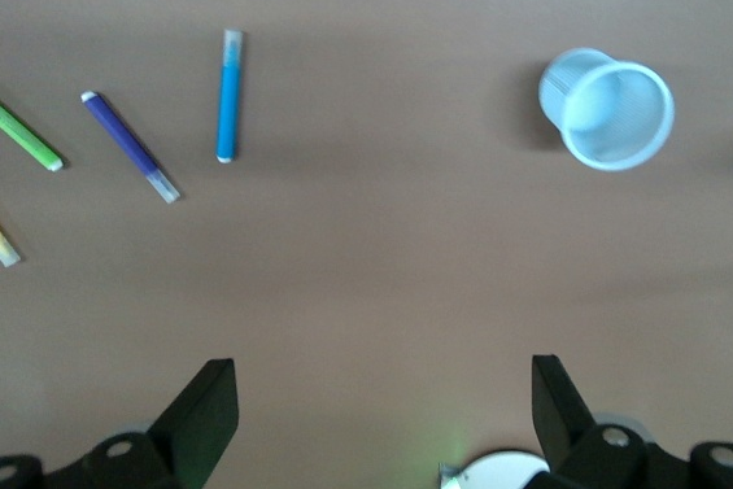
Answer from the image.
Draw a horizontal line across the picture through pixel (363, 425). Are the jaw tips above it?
Yes.
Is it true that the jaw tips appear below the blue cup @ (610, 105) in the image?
Yes.
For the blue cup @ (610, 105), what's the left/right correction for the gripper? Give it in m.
0.199 m to the right.
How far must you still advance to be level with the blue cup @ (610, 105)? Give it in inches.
13.0 in.
